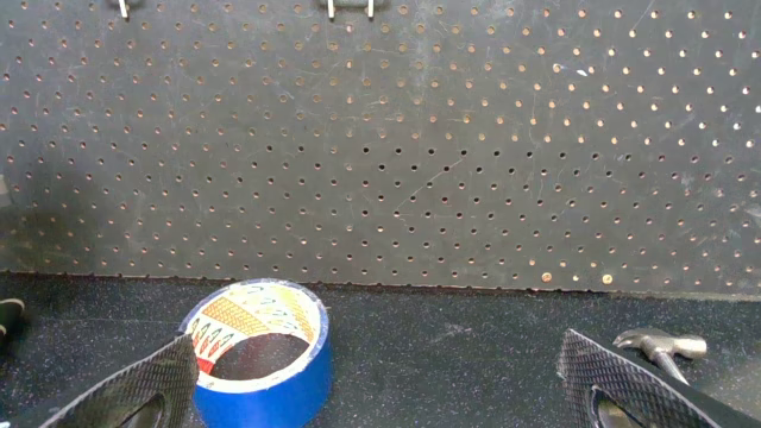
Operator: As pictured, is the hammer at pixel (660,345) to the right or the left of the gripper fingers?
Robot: Right.
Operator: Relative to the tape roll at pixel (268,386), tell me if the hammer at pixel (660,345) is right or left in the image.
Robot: Right.
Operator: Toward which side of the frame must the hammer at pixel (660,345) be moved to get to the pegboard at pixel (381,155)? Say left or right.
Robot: Left.
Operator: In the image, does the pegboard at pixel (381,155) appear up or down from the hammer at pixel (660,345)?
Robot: Up.
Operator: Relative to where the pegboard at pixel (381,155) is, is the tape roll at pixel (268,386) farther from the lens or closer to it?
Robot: Closer.
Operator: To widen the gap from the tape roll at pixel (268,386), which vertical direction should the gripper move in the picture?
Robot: Up.
